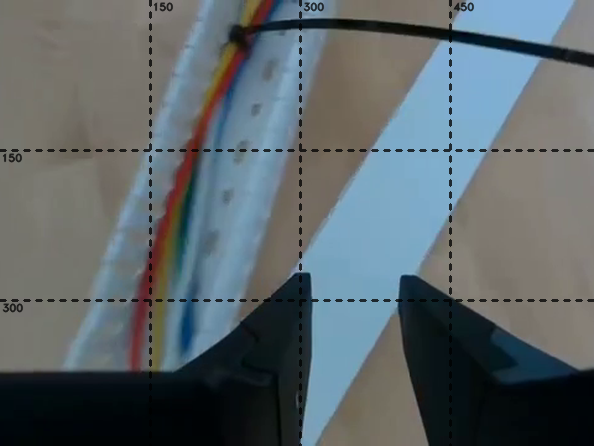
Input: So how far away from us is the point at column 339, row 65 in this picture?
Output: 9.1 inches
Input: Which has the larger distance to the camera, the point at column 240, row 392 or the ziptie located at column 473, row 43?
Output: the ziptie located at column 473, row 43
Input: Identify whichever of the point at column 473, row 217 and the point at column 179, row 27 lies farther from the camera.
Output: the point at column 179, row 27
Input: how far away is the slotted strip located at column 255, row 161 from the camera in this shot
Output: 8.8 inches
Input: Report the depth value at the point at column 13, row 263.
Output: 8.7 inches
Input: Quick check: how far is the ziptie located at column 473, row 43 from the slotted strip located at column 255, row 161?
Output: 5.6 inches
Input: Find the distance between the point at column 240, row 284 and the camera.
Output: 8.2 inches
